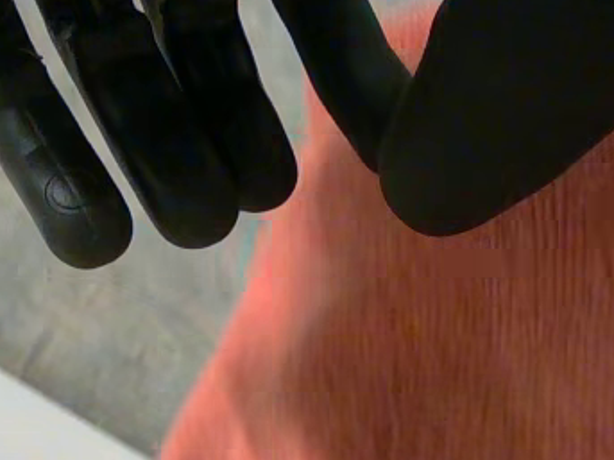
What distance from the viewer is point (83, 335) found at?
1.453ft

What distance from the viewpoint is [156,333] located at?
0.451 metres

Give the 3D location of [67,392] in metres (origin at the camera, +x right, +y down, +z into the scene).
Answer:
(-0.155, 0.105, 0.442)

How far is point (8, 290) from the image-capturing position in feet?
1.423

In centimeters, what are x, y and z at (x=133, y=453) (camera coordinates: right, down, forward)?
(-10.9, 14.0, 43.1)

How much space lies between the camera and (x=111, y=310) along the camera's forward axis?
17.52 inches

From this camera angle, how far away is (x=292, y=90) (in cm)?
45.8

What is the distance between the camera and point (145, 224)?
44.6 centimetres

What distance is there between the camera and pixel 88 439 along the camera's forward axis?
0.411 meters

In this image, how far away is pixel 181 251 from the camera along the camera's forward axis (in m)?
0.451

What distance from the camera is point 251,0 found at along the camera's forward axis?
0.451 metres
